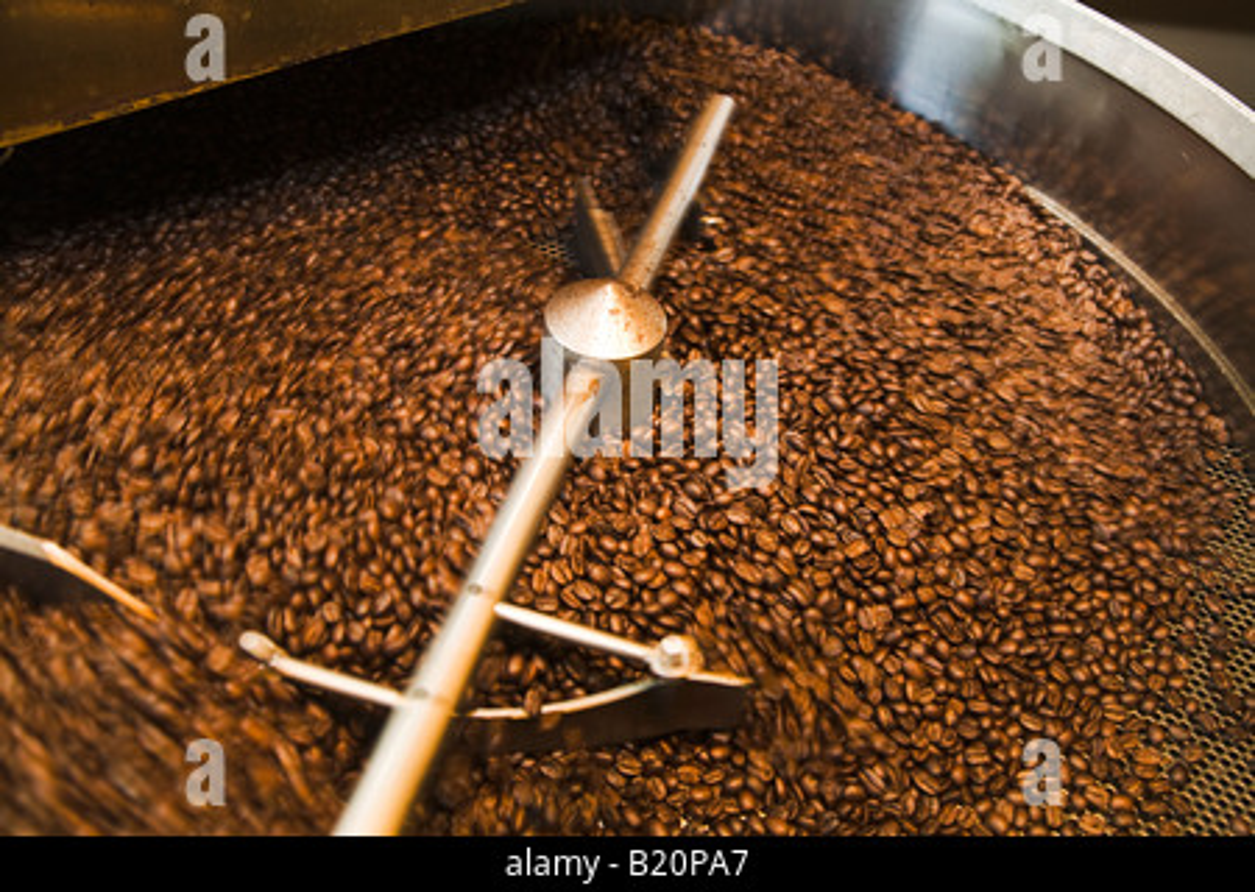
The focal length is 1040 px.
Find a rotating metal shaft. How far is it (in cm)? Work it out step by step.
Position in the image: (531, 491)
Opposite edges: (363, 832), (720, 96)
Size in the image = sqrt((720 - 363)^2 + (832 - 96)^2) = 818 px
Actual size ≈ 36.5 cm
Depth = focal length * actual size / size in the image = 1040 * 36.5 / 818 = 46.4 cm
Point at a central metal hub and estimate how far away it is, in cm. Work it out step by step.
Position in the image: (606, 321)
Opposite edges: (545, 310), (665, 330)
Size in the image = sqrt((665 - 545)^2 + (330 - 310)^2) = 122 px
Actual size ≈ 6.9 cm
Depth = focal length * actual size / size in the image = 1040 * 6.9 / 122 = 58.8 cm
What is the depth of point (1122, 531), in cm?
63.7
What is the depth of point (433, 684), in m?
0.40
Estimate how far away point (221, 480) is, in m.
0.57
